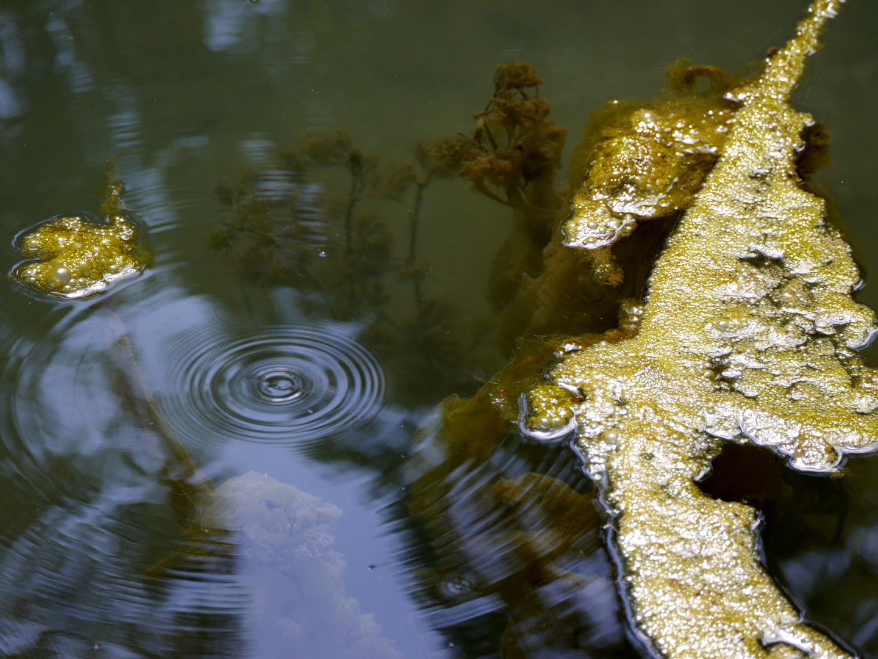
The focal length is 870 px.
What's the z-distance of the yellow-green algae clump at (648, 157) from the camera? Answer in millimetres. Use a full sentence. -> Seen from the camera, the yellow-green algae clump at (648, 157) lies at a depth of 593 millimetres.
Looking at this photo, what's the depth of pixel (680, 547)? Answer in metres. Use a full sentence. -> The z-distance from the camera to pixel (680, 547) is 0.436 metres.
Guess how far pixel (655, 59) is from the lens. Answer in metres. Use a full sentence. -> The camera sees pixel (655, 59) at a depth of 0.708 metres.
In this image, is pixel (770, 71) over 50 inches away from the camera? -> No
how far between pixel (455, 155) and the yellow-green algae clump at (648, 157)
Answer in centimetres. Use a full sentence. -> The distance of pixel (455, 155) from the yellow-green algae clump at (648, 157) is about 13.7 centimetres.
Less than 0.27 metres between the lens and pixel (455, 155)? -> No
